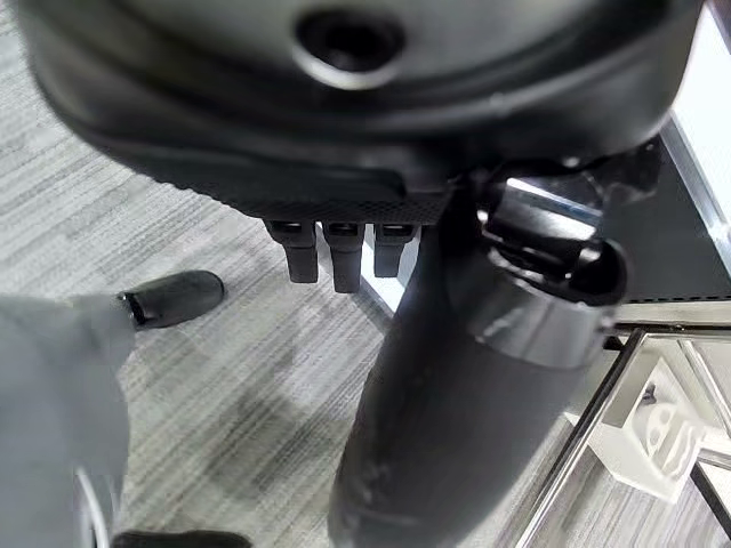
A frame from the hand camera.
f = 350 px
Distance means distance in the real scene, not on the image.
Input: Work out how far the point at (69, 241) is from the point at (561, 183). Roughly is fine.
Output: 66 centimeters
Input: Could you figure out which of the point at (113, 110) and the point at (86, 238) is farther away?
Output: the point at (86, 238)
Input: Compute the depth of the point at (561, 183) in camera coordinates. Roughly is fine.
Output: 7 centimeters
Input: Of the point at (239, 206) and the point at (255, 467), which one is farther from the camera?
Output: the point at (255, 467)
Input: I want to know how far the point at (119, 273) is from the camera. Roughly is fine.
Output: 52 centimeters
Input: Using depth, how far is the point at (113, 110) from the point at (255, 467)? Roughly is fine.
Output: 63 centimeters
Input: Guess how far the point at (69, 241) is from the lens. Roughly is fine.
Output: 50 centimeters
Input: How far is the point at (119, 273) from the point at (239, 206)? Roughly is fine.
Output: 57 centimeters
